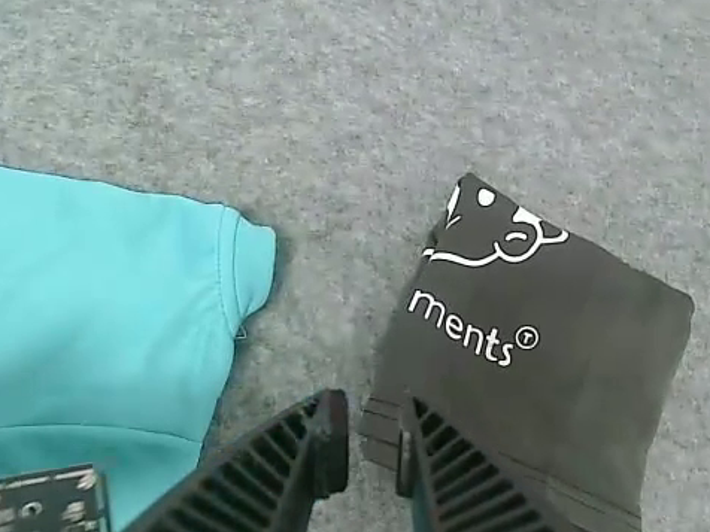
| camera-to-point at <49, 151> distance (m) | 0.361 |
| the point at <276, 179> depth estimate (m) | 0.380 |
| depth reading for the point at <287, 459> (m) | 0.111 |
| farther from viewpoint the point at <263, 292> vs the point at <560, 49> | point at <560, 49> |
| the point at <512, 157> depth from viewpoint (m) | 0.419 |
